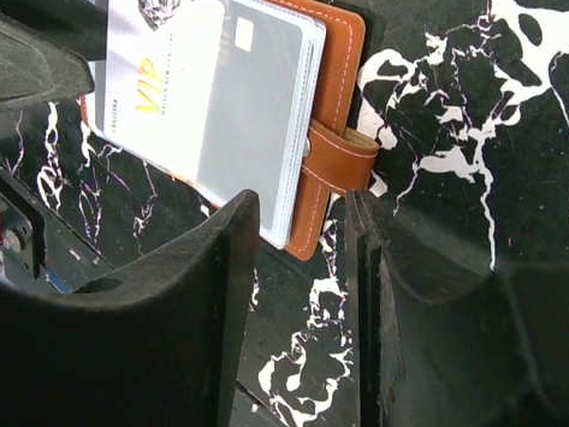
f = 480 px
distance camera to the card holder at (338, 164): 17 cm
the card holder lateral side relative to the gripper: Right
